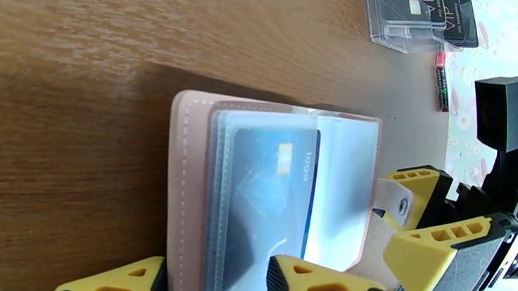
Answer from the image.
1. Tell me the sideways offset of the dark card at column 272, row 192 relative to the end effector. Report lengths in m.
0.013 m to the right.
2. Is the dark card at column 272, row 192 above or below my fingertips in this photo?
Above.
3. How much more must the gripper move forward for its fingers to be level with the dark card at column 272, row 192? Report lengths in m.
0.016 m.
